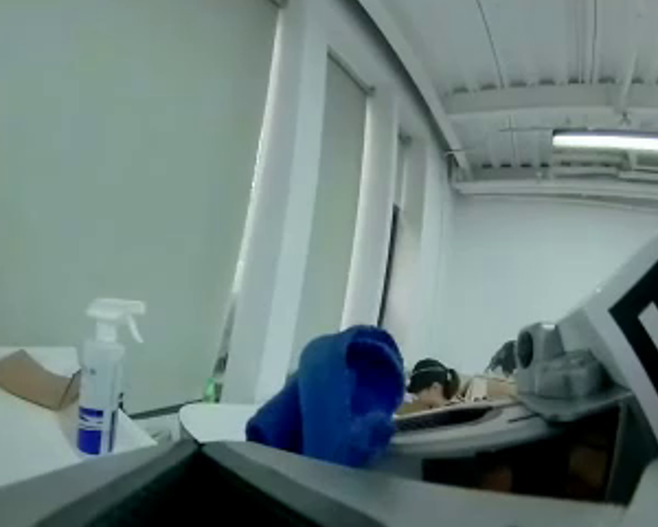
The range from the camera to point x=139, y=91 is 951mm.
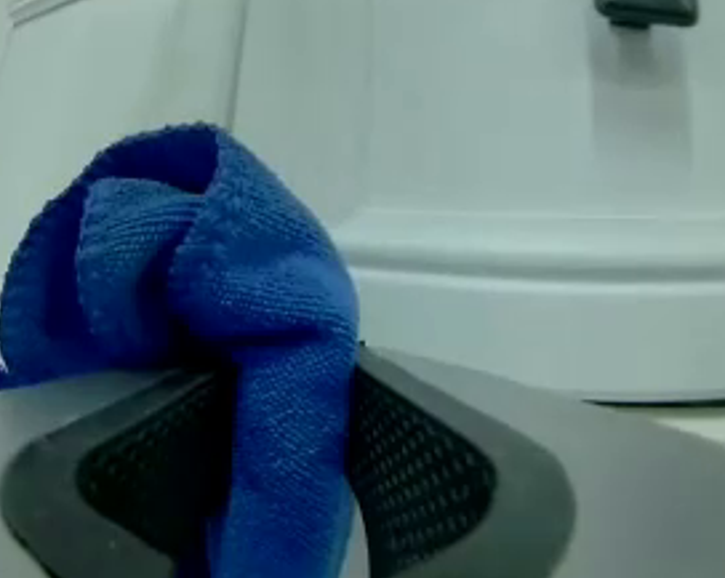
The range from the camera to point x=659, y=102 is 101mm.
